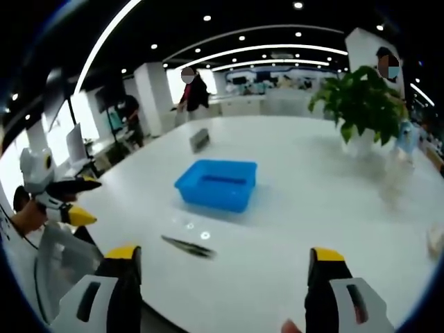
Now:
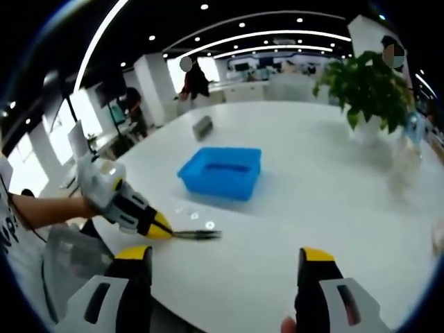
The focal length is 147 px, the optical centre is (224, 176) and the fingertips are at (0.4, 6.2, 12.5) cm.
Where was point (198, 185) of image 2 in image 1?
[195, 196]
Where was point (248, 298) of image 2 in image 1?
[245, 306]
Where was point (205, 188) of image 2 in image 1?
[201, 199]
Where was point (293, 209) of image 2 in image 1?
[288, 220]
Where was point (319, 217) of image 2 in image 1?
[313, 227]
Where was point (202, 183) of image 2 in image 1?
[199, 194]
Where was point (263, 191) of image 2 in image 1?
[259, 203]
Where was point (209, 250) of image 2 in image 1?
[204, 260]
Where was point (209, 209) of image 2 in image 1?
[205, 219]
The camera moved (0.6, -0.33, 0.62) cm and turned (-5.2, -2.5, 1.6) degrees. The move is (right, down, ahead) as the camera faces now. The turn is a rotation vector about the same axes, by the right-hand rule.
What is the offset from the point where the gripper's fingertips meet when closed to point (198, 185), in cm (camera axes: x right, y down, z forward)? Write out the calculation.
Same point in image 1: (195, 196)
Lens distortion: small
Corrected for the turn = (195, 196) rotated by (5.2, 2.5, -1.6) degrees = (202, 183)
Disparity in x = 202 - 198 = 4 px, too small to triangulate
Estimated depth ≈ 32.2 cm
Right of the camera ≈ -5.6 cm
Down from the camera ≈ 2.1 cm
Offset = (right, down, depth) - fingertips = (-5.6, 2.1, 32.2) - (0.4, 6.2, 12.5) = (-6.0, -4.1, 19.7) cm
Is that point where the fingertips would close? no
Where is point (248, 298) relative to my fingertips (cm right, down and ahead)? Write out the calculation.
Same point in image 1: (245, 306)
Lens distortion: too large to triangulate
Estimated depth ≈ 14.8 cm
Right of the camera ≈ 3.4 cm
Down from the camera ≈ 16.8 cm
Offset = (right, down, depth) - fingertips = (3.4, 16.8, 14.8) - (0.4, 6.2, 12.5) = (3.0, 10.6, 2.3) cm
Is that point where the fingertips would close? no
